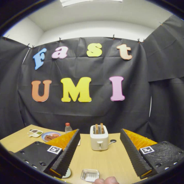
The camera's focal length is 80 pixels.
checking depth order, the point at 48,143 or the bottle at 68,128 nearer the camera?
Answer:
the point at 48,143
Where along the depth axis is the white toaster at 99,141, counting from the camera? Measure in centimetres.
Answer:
43.3 cm
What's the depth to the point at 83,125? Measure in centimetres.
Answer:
86.7 cm
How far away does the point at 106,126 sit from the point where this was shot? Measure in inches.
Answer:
33.9 in
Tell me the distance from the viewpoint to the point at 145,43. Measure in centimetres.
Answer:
73.9 cm
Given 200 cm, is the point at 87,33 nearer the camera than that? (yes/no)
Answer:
yes
